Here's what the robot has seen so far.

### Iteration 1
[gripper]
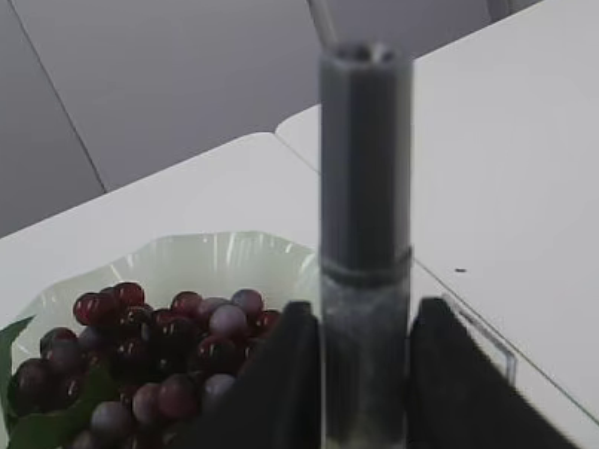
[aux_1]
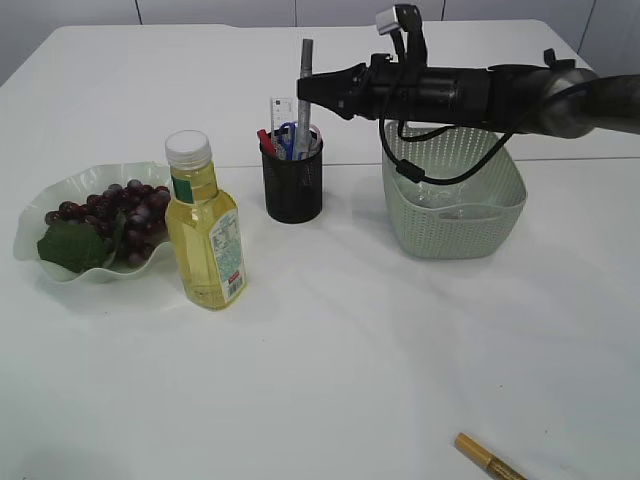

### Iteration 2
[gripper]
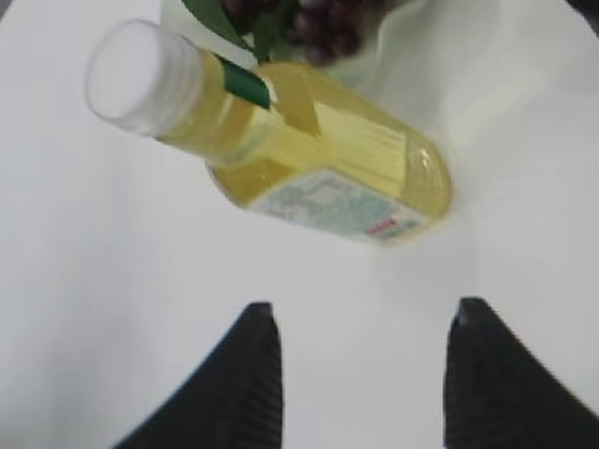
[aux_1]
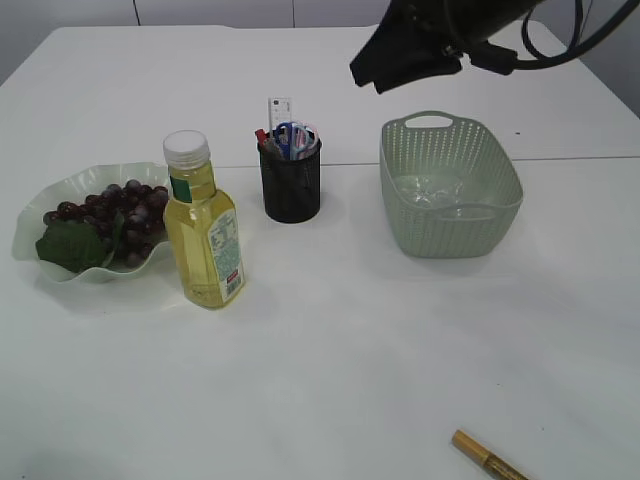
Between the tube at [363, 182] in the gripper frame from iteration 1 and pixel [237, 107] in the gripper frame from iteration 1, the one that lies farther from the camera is pixel [237, 107] in the gripper frame from iteration 1.
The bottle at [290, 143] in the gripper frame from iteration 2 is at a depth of thirty centimetres.
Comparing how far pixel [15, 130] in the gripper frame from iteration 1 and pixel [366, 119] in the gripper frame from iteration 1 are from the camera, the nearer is pixel [366, 119] in the gripper frame from iteration 1.
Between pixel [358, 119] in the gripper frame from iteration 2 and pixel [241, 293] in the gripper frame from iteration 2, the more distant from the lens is pixel [241, 293] in the gripper frame from iteration 2.
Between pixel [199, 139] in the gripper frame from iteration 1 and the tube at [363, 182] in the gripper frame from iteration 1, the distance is one hundred fourteen centimetres.
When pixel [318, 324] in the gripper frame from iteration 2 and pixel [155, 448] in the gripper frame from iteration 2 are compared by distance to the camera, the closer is pixel [155, 448] in the gripper frame from iteration 2.
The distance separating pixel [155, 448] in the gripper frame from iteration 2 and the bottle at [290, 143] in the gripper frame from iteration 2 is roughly twenty-two centimetres.
